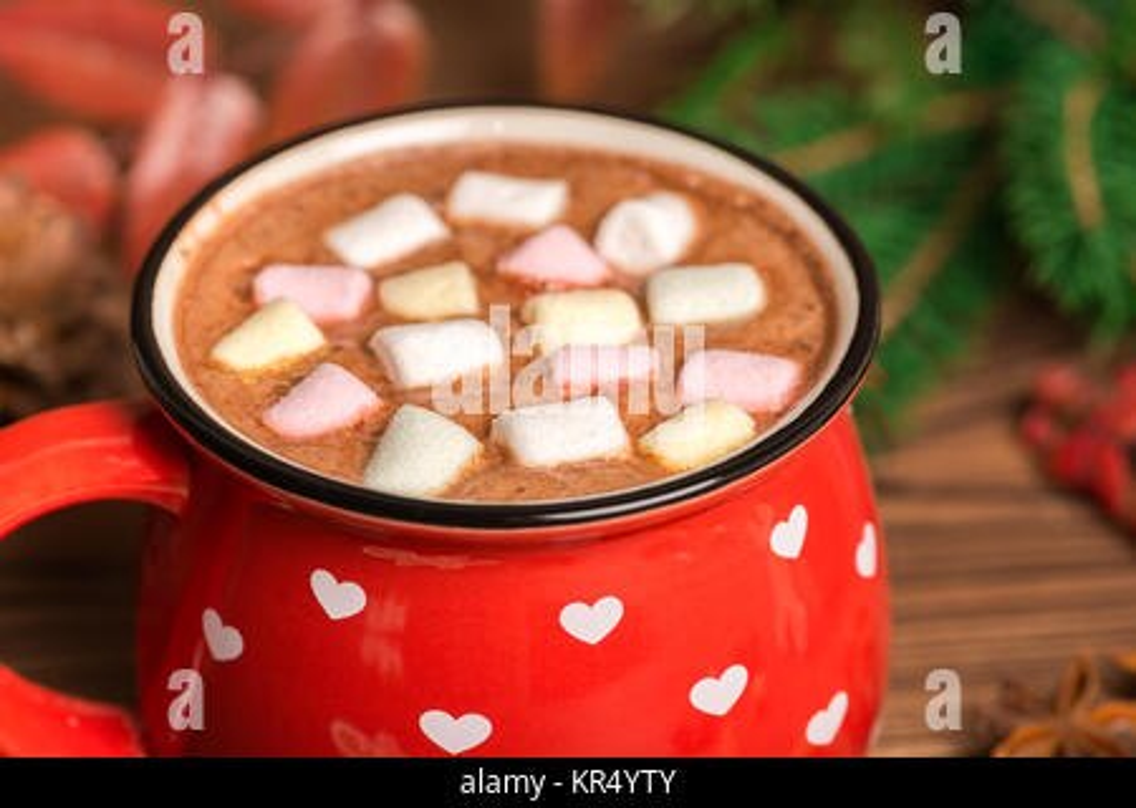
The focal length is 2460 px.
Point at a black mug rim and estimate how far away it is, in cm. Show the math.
Location: (501, 511)
Opposite edges: (142, 380), (869, 359)
Size in pixels = sqrt((869 - 142)**2 + (380 - 359)**2) = 727 px
Real size ~ 7.9 cm
Depth = focal length * real size / size in pixels = 2460 * 7.9 / 727 = 26.7 cm
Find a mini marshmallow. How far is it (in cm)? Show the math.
Location: (561, 433)
Opposite edges: (491, 433), (624, 430)
Size in pixels = sqrt((624 - 491)**2 + (433 - 430)**2) = 133 px
Real size ~ 1.5 cm
Depth = focal length * real size / size in pixels = 2460 * 1.5 / 133 = 27.7 cm
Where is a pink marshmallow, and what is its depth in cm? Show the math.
Location: (738, 380)
Opposite edges: (680, 377), (798, 380)
Size in pixels = sqrt((798 - 680)**2 + (380 - 377)**2) = 118 px
Real size ~ 1.4 cm
Depth = focal length * real size / size in pixels = 2460 * 1.4 / 118 = 29.2 cm
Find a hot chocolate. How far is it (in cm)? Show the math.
Location: (508, 314)
Opposite edges: (175, 324), (831, 314)
Size in pixels = sqrt((831 - 175)**2 + (324 - 314)**2) = 656 px
Real size ~ 8.1 cm
Depth = focal length * real size / size in pixels = 2460 * 8.1 / 656 = 30.4 cm
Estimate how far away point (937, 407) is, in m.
0.40
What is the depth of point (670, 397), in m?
0.29
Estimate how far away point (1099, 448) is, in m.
0.38
